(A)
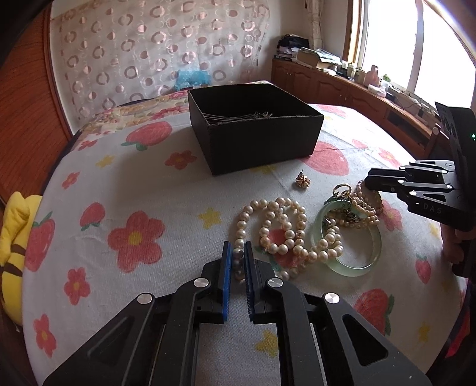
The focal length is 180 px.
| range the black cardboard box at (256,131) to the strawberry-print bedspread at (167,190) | 3.9 inches |
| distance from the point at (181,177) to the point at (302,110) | 6.4 inches |
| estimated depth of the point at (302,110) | 7.7 inches |
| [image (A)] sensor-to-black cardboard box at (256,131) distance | 6.1 inches |
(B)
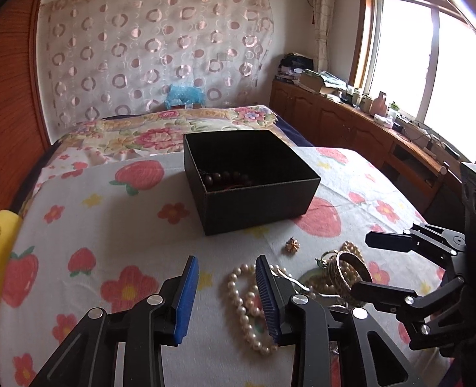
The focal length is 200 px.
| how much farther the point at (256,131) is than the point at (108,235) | 4.0 inches |
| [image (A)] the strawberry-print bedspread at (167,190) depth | 6.6 inches |
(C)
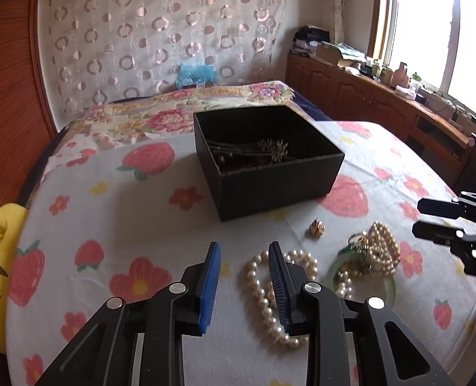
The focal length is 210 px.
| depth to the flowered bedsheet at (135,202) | 8.3 inches |
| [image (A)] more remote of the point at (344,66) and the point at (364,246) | the point at (344,66) |
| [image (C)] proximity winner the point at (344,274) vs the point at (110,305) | the point at (110,305) |
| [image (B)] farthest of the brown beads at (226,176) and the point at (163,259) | the brown beads at (226,176) |
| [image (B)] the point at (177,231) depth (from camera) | 7.9 inches |
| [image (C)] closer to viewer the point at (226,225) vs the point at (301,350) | the point at (301,350) |
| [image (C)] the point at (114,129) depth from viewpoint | 35.7 inches |
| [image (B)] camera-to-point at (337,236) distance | 8.8 inches |
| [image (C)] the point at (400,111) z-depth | 38.1 inches |
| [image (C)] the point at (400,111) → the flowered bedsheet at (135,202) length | 57.3 inches |
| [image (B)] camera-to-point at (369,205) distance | 11.2 inches |
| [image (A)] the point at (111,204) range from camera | 6.1 inches |
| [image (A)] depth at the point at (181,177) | 7.0 inches |
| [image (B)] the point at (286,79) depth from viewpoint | 75.7 inches |
